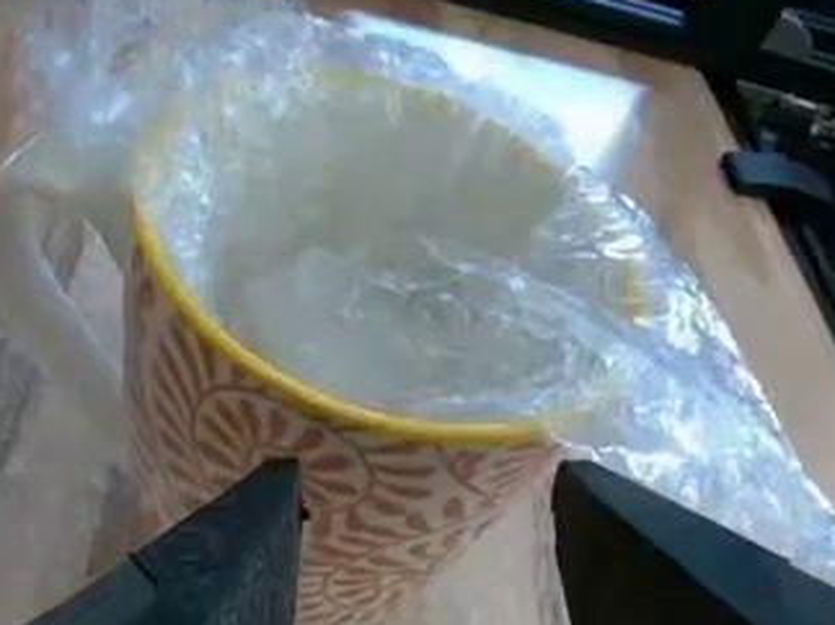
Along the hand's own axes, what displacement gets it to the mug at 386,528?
0.1 centimeters to the left, 1.9 centimeters down, 2.6 centimeters forward
